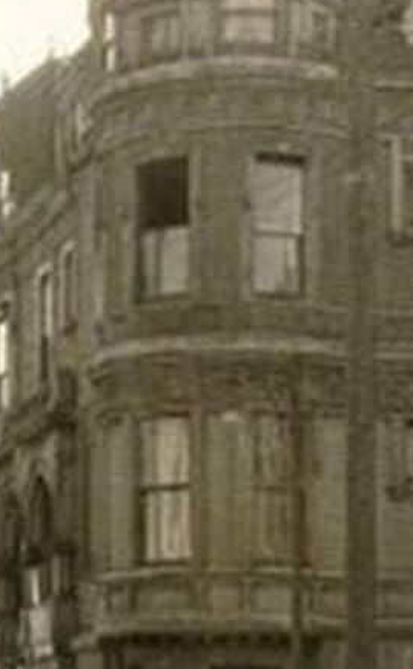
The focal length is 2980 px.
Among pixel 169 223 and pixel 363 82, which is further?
pixel 169 223

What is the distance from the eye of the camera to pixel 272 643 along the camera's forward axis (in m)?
41.1

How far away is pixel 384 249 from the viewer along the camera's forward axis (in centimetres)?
4280

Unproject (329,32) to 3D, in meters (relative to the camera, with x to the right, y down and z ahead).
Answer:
(1.75, -4.29, 42.41)

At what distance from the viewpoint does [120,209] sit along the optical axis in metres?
42.6

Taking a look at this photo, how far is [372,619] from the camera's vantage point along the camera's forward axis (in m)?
28.3

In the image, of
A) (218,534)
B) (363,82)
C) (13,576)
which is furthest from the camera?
(13,576)

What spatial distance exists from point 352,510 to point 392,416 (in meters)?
14.3

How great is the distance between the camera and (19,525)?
50.7 m

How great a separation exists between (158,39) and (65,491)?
7865mm

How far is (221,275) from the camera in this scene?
41.5 meters

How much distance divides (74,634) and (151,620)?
14.2 ft

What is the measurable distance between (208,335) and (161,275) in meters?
1.51

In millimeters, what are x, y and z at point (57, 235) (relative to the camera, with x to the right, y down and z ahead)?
(-2389, -1589, 47987)

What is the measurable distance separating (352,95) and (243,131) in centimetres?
1264

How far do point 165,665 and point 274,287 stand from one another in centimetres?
550

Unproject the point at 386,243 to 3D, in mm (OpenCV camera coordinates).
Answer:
(2584, -1315, 42859)

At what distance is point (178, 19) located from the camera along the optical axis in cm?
4198

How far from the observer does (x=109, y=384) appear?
140 feet

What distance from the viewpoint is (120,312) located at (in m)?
42.5

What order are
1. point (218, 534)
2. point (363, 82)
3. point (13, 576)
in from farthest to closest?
point (13, 576)
point (218, 534)
point (363, 82)

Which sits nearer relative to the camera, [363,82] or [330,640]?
[363,82]

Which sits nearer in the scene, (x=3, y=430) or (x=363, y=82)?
(x=363, y=82)
